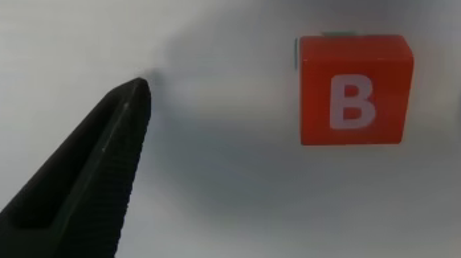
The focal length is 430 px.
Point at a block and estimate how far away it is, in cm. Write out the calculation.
Position in the image: (357, 68)
Edge pixels: (301, 91), (410, 89)
Size in pixels = √((410 − 301)² + (91 − 89)²) = 109 px
Real size ≈ 2.9 cm
Depth = focal length × real size / size in pixels = 430 × 2.9 / 109 = 11.4 cm
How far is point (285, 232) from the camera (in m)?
0.170
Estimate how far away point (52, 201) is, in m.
0.088
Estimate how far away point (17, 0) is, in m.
0.120
